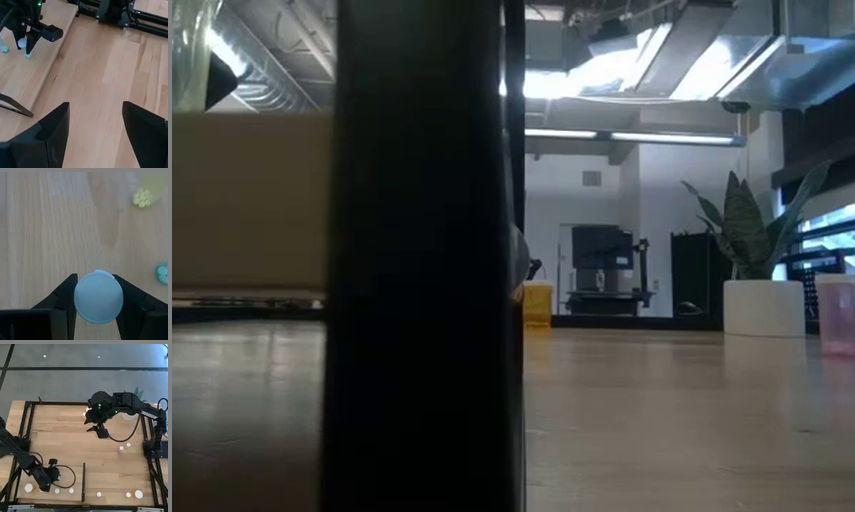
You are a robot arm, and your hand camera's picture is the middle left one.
Operator: Give me the width of the bottle seen at (98, 297), please.
[1] 0.026 m
[2] 0.039 m
Robot: 1
Operator: How far back from the lens is the bottle seen at (98, 297)?
[1] 0.027 m
[2] 0.047 m
[3] 0.079 m
Robot: 3
